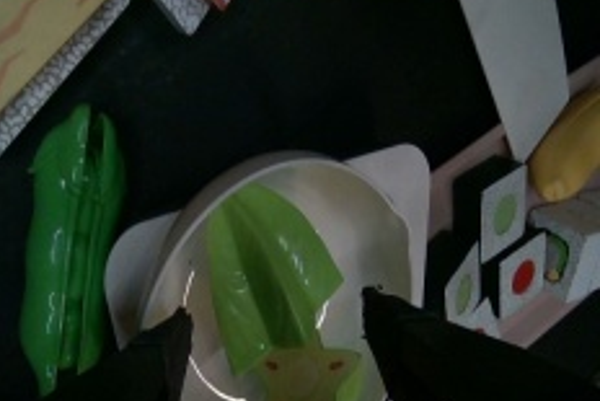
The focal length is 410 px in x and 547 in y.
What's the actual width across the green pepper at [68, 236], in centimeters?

around 2.8 centimeters

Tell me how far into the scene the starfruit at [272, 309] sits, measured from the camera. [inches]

around 5.5 inches

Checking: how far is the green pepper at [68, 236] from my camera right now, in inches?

around 5.9 inches

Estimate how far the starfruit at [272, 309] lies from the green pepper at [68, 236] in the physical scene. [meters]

around 0.079 meters

